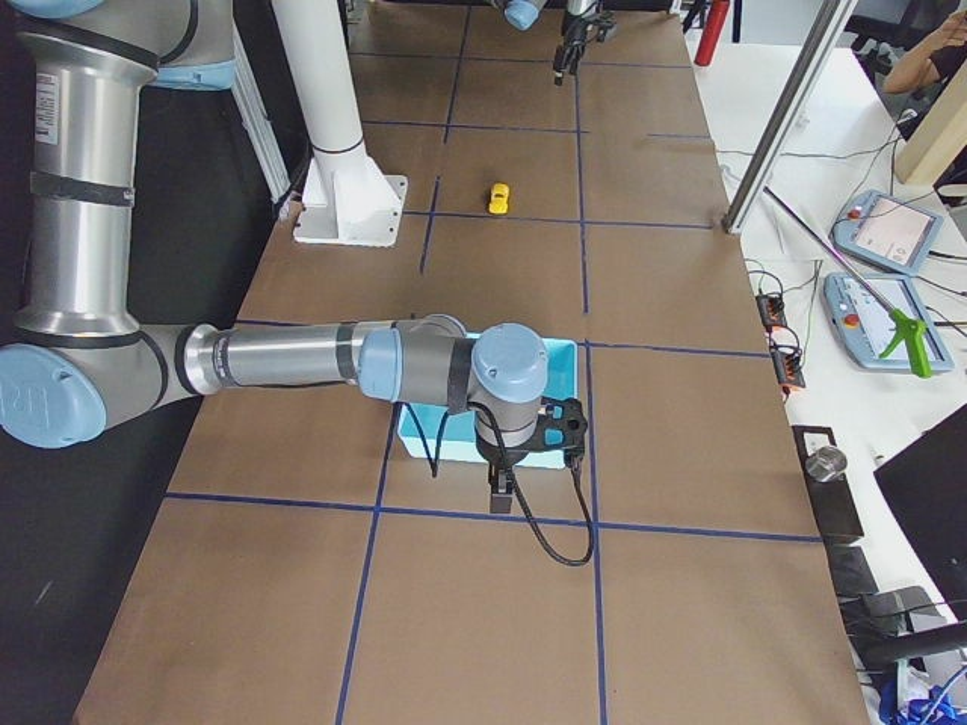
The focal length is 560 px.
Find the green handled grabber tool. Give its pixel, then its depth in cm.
(911, 330), 124.2 cm
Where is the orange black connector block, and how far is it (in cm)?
(787, 361), 128.6 cm
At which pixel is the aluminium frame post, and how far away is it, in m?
(786, 120), 1.174 m
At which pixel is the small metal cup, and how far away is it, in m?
(827, 462), 1.088 m
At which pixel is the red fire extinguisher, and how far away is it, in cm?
(715, 21), 200.3 cm
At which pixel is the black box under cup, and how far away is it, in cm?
(834, 509), 106.0 cm
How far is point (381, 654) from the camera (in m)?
0.89
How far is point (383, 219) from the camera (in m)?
1.45
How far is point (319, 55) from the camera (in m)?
1.09
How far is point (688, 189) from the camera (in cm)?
154.9
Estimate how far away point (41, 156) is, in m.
0.55
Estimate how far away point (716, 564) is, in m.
0.97
